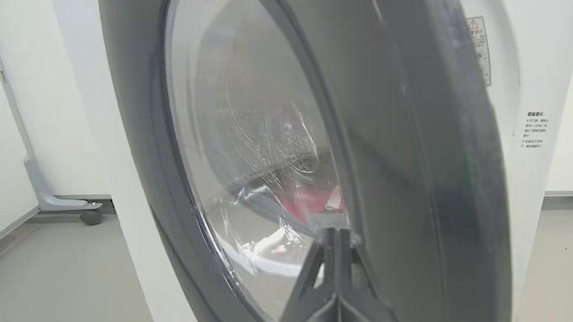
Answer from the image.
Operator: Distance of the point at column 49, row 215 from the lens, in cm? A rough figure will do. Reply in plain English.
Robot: Judging by eye, the point at column 49, row 215 is 122 cm from the camera.
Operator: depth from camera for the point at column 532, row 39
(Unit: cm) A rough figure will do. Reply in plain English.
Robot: The depth of the point at column 532, row 39 is 35 cm.
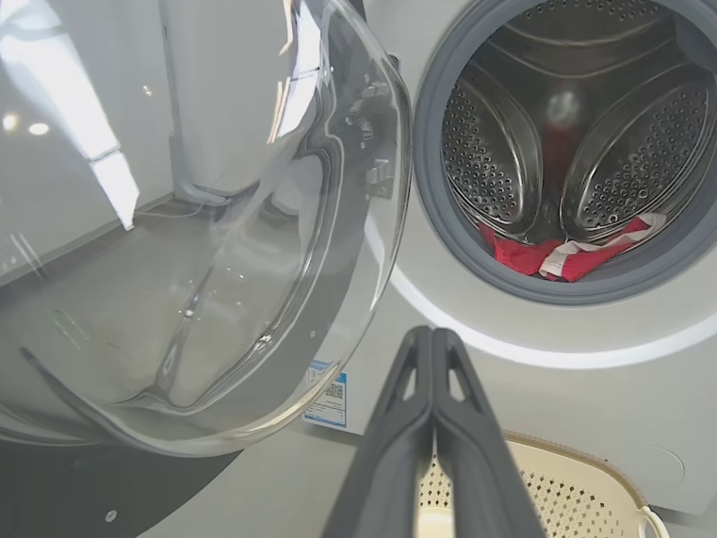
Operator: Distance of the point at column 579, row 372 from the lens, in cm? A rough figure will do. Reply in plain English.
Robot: Judging by eye, the point at column 579, row 372 is 46 cm from the camera.
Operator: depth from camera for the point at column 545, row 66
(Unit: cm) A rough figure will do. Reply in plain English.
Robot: The depth of the point at column 545, row 66 is 54 cm.
